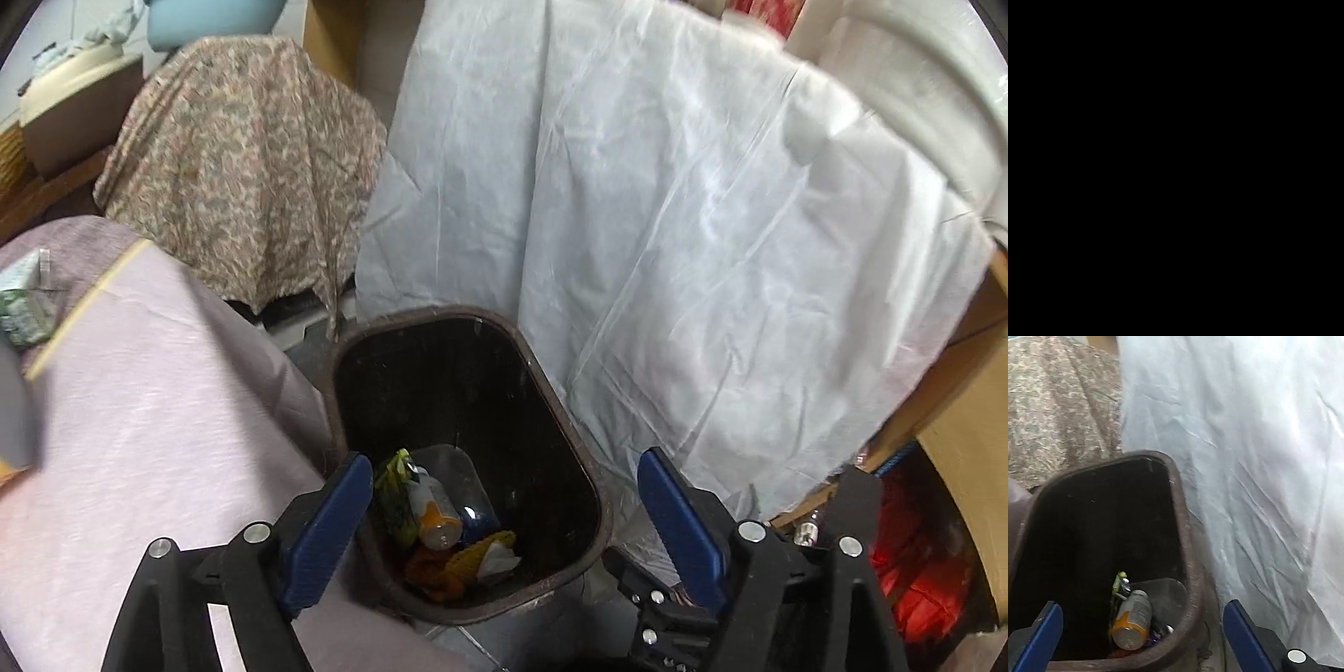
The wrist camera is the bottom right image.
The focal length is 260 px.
Which sits in front relative to the camera, the point at (1188,502) or the point at (1059,345)?
Answer: point at (1188,502)
closer to camera: the dark brown trash bin @ (1183,525) or the orange can @ (1132,622)?
Answer: dark brown trash bin
Tell me how far into the scene the point at (1081,541) sits, measured from the camera. (Unit: cm) Round it.
Answer: 42
